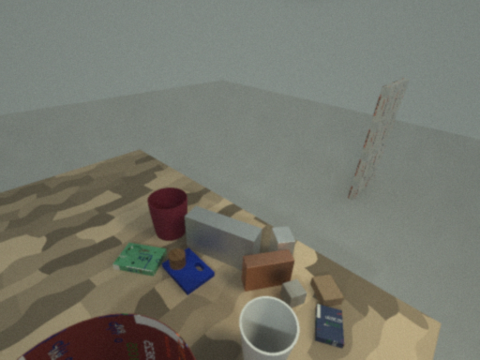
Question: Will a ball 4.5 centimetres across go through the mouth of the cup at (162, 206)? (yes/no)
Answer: yes

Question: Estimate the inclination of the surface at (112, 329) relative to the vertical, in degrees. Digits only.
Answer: 1

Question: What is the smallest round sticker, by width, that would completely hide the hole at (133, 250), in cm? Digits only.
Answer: 3.3

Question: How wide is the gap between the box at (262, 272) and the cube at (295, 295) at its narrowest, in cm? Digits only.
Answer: 1.5

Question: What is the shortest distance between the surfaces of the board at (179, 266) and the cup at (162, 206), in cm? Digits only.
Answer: 4.9

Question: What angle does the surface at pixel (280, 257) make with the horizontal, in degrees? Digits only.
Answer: 2

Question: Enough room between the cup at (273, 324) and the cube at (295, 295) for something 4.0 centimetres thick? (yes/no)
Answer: yes

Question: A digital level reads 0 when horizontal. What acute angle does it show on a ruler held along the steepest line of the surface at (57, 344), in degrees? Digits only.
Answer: 90

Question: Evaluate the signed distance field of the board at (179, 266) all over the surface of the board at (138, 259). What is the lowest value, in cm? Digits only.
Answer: 0.7

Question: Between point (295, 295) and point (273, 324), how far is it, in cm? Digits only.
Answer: 8.9

